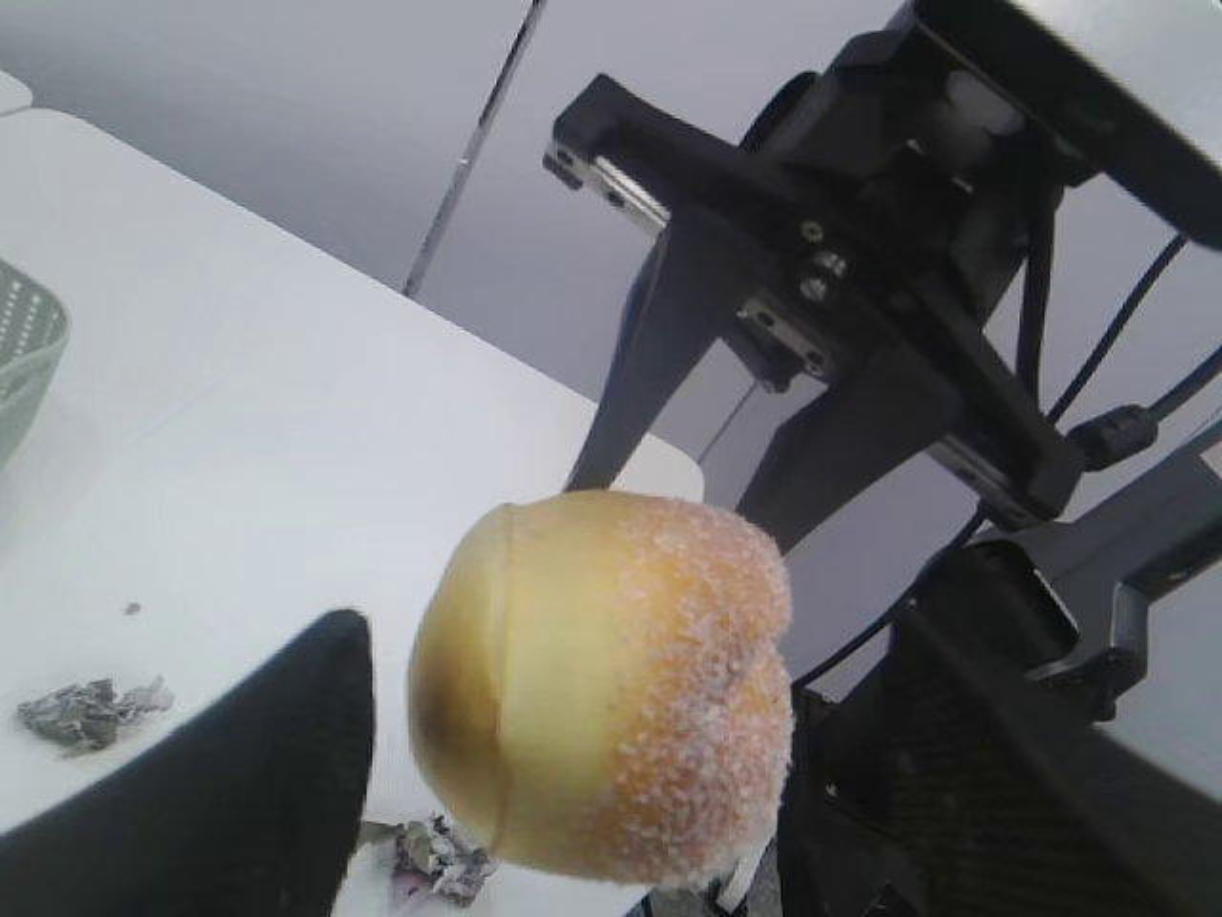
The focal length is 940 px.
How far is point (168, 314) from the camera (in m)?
0.595
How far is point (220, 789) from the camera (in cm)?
7.8
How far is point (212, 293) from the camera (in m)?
0.634
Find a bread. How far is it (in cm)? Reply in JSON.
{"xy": [600, 682], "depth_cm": 10.6}
